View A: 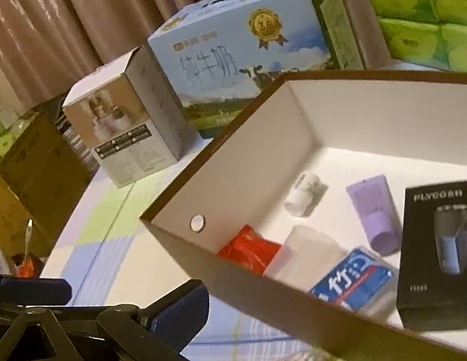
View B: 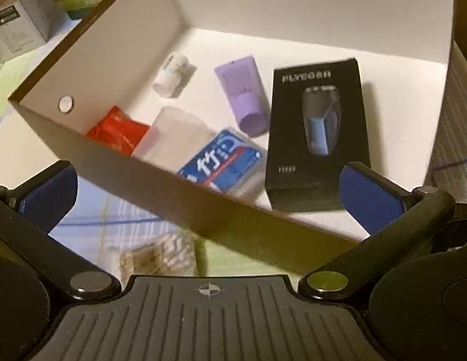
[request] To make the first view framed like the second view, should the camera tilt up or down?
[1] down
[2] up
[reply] 1
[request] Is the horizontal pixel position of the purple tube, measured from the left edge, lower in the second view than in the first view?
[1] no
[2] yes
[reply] 2
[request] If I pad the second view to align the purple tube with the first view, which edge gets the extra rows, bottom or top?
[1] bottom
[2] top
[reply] 2
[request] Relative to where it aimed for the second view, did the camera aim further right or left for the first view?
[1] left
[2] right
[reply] 1
